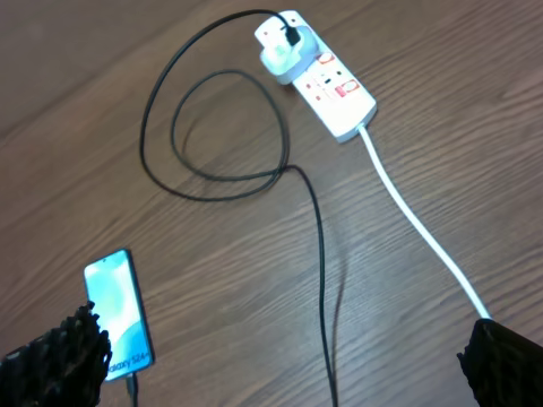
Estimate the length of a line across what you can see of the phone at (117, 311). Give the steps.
Actual span ≈ 15.5 cm
Edge pixels: (106, 257), (130, 372)
Apparent span = √((130 − 106)² + (372 − 257)²) = 117 px
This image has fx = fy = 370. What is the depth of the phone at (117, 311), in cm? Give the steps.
Depth = focal length × actual span ÷ apparent span = 370 × 15.5 ÷ 117 = 49.0 cm
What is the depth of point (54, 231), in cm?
55.1
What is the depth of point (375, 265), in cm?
41.5
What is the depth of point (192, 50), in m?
0.560
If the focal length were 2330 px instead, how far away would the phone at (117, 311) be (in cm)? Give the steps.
Depth = focal length × actual span ÷ apparent span = 2330 × 15.5 ÷ 117 = 308.7 cm
